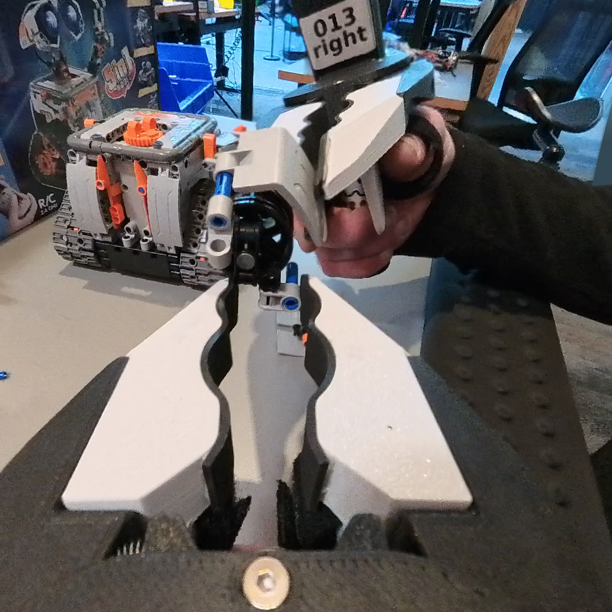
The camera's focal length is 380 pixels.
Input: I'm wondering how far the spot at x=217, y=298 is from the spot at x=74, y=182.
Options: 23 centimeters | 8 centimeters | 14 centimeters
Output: 23 centimeters
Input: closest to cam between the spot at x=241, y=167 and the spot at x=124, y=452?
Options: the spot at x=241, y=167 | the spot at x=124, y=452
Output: the spot at x=124, y=452
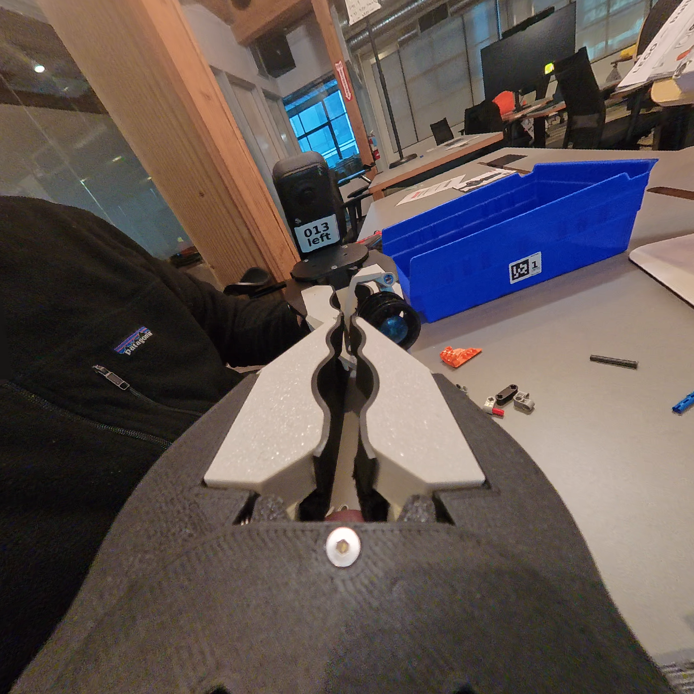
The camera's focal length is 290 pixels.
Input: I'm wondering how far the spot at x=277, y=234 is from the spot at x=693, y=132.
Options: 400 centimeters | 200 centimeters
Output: 200 centimeters
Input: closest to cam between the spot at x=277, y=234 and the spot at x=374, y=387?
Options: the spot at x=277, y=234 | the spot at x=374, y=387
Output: the spot at x=374, y=387
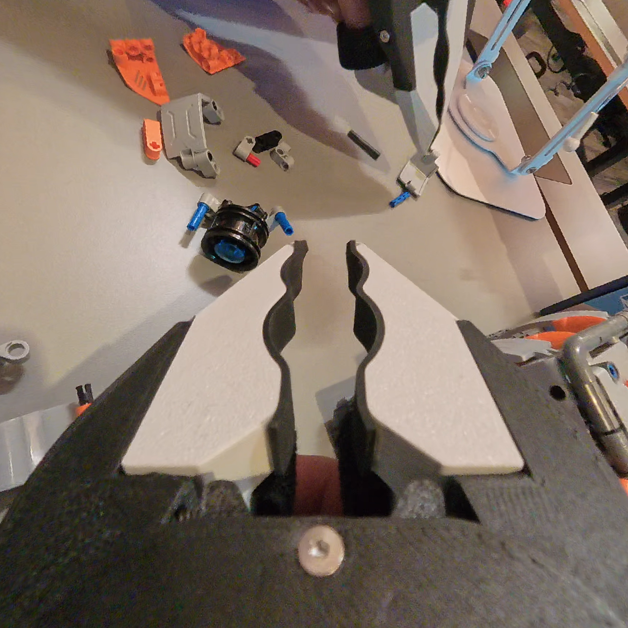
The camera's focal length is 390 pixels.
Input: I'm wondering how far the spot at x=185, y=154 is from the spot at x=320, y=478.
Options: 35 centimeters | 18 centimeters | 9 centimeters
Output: 18 centimeters
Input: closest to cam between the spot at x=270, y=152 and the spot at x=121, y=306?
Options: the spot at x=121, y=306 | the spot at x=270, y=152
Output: the spot at x=121, y=306
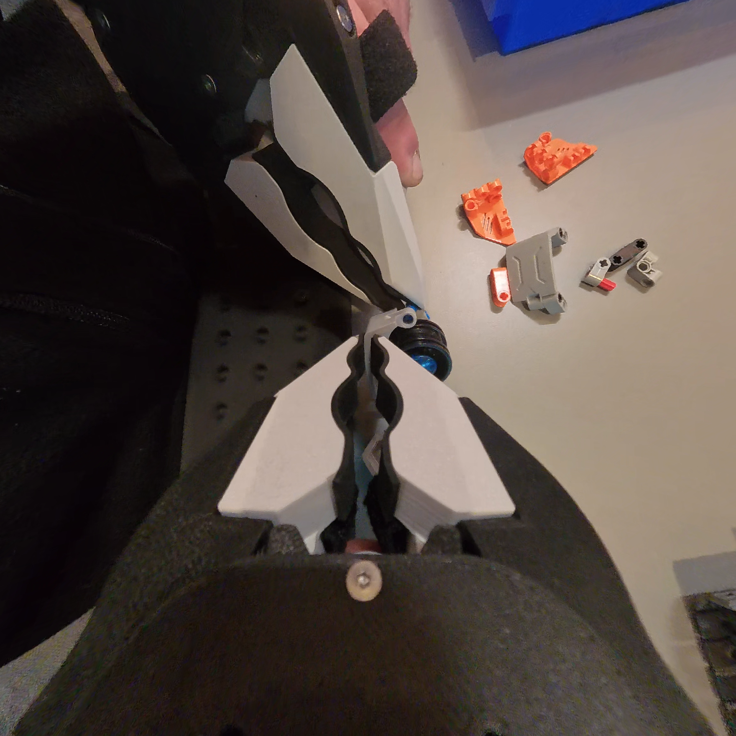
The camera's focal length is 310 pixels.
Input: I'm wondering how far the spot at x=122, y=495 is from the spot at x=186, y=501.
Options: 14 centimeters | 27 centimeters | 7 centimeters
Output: 14 centimeters
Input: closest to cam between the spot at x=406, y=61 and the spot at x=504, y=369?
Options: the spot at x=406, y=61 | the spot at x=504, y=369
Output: the spot at x=406, y=61
